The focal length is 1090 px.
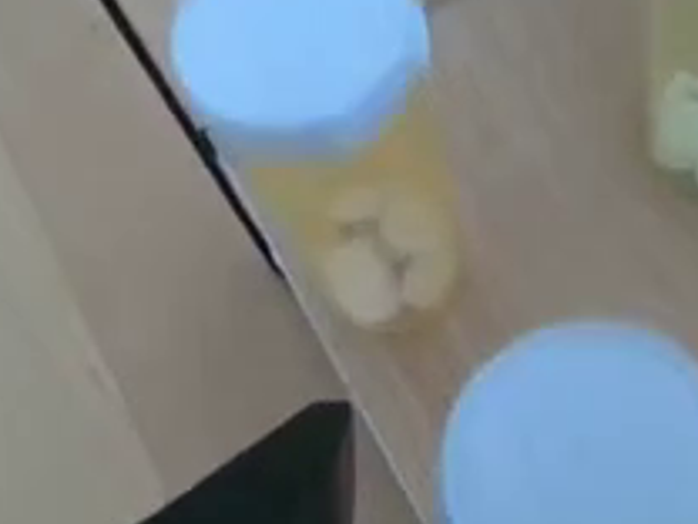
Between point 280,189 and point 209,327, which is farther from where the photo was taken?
point 209,327

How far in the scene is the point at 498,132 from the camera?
0.569 feet

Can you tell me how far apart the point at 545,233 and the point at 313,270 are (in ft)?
0.116

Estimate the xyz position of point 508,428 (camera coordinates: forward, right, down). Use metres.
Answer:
(0.090, 0.013, 0.014)

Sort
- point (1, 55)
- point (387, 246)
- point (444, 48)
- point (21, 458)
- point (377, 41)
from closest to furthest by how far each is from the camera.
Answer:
point (377, 41), point (387, 246), point (444, 48), point (21, 458), point (1, 55)

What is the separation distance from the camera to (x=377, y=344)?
16.2 cm

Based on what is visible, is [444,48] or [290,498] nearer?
[290,498]

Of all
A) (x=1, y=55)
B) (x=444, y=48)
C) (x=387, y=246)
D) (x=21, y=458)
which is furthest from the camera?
(x=1, y=55)

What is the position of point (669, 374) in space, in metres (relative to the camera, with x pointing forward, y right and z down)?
(0.088, 0.027, 0.009)

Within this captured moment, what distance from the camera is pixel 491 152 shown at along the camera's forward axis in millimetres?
172

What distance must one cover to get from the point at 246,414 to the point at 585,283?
8.0 centimetres

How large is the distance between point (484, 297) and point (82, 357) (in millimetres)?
99

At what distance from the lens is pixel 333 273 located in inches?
6.12

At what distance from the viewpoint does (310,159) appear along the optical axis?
119 mm

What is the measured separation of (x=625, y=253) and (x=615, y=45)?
39mm

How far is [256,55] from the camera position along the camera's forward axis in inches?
4.54

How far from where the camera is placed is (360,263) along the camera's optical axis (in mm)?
153

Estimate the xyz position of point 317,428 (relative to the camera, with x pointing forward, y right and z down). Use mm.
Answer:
(102, -3, 16)

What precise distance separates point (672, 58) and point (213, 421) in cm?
11.3

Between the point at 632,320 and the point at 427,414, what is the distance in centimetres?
3.2

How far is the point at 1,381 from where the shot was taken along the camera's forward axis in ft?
0.744

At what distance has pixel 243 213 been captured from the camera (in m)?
0.234

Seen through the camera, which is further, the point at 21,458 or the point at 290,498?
the point at 21,458
